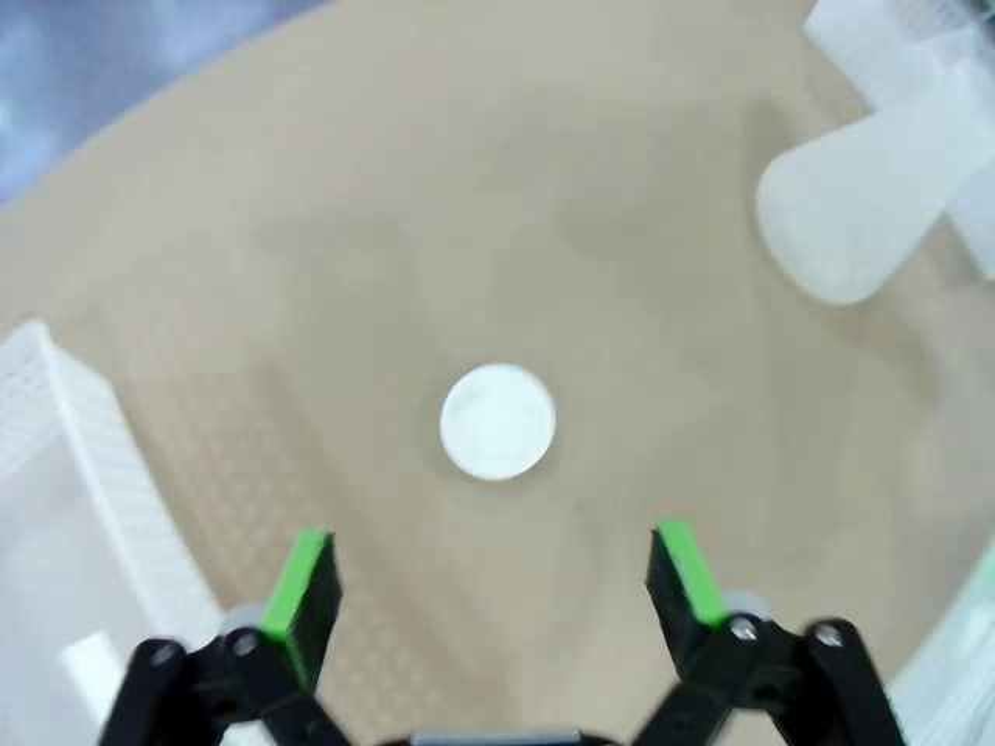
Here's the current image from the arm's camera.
* **the small white round cap at (498,421) distance to camera:** 10 in
* **estimated width of the small white round cap at (498,421):** 2 in
